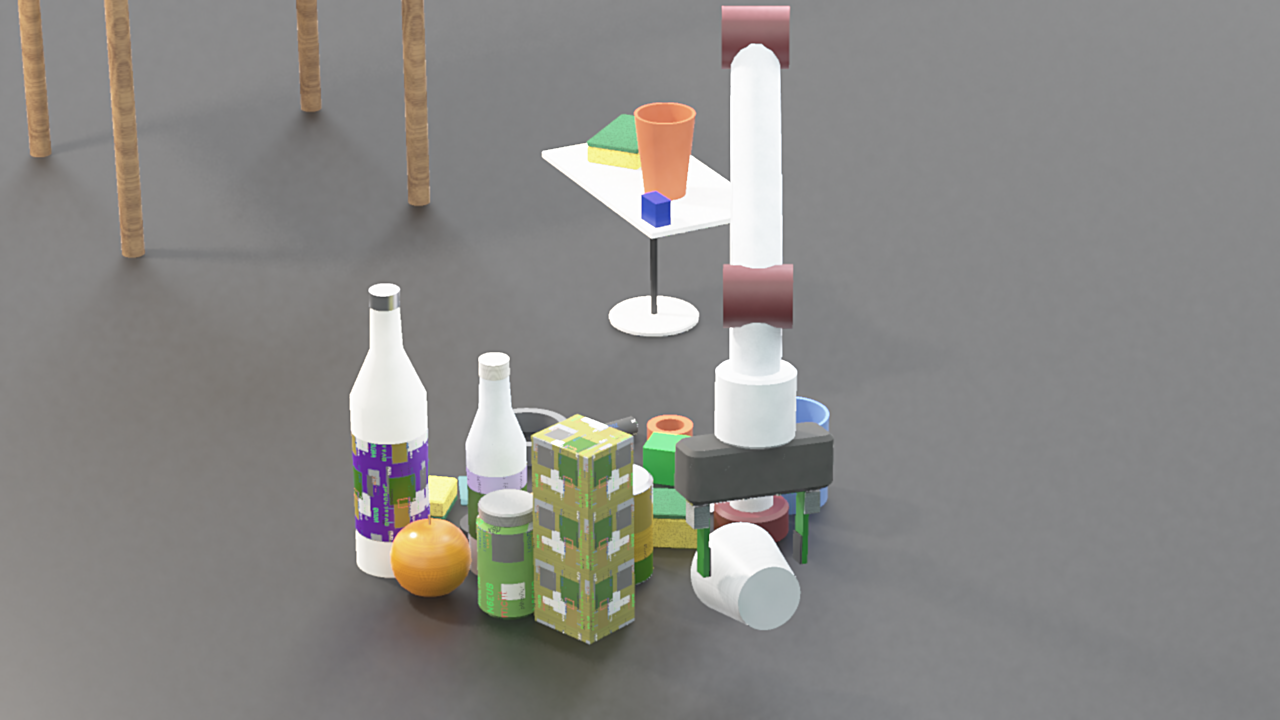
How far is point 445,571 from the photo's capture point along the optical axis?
11.754 feet

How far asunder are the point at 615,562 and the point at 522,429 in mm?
473

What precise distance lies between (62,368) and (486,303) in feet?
1.676

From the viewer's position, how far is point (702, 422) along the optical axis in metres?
3.989

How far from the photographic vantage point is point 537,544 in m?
3.535

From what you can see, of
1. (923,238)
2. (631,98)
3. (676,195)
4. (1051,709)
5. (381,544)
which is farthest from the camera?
(631,98)

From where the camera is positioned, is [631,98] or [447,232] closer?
[447,232]

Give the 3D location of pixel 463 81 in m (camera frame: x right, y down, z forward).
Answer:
(-0.244, -0.385, 4.994)

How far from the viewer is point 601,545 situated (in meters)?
3.498

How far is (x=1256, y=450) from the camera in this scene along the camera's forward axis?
3.917 m

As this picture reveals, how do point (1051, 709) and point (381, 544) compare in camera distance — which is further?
point (381, 544)

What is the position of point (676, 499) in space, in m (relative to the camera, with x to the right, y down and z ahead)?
(0.038, 0.144, 3.728)

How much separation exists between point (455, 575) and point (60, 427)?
61.9 centimetres

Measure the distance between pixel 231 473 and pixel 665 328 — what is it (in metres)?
0.591

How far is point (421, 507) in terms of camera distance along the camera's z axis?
3644mm

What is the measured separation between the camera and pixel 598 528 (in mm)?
3488

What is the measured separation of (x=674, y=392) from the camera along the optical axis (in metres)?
4.061

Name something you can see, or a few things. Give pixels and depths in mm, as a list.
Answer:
- bottle [387, 438]: 3594 mm
